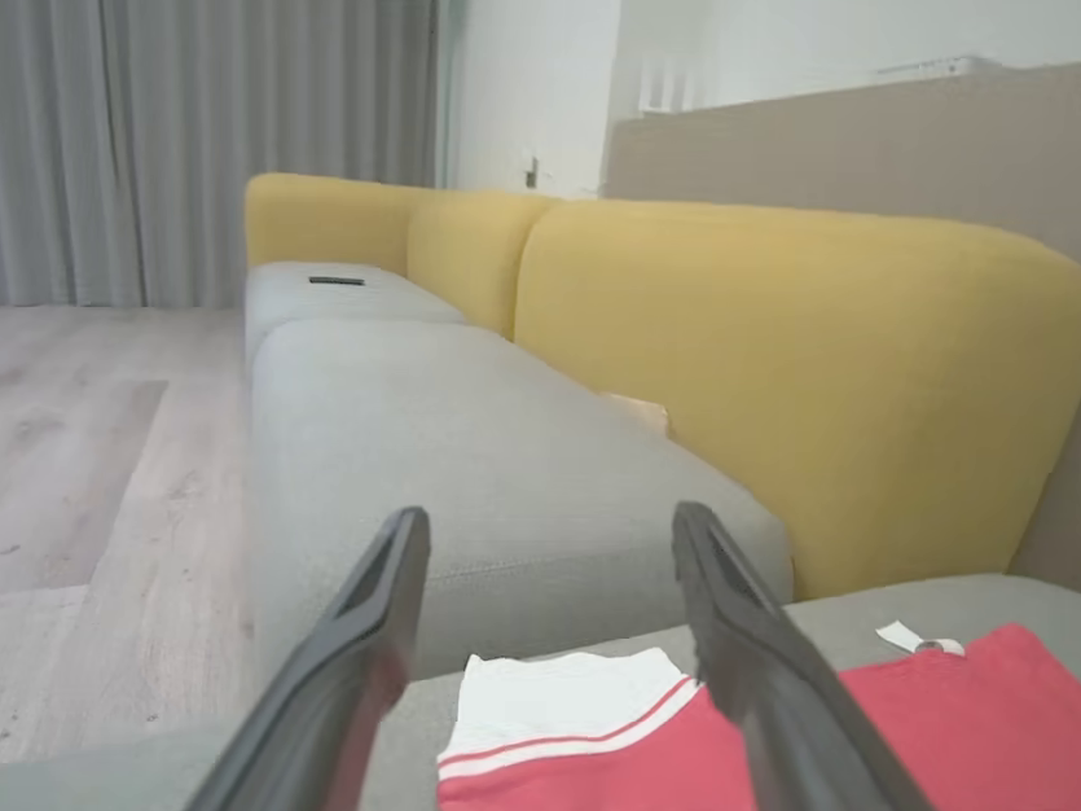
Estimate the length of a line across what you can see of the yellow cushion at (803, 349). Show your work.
Actual size ≈ 41.8 cm
Edges: (789, 533), (814, 212)
Apparent size = √((814 − 789)² + (533 − 212)²) = 322 px
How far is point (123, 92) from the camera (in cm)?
276.7
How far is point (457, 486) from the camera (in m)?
0.657
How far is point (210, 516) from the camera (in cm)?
124.9
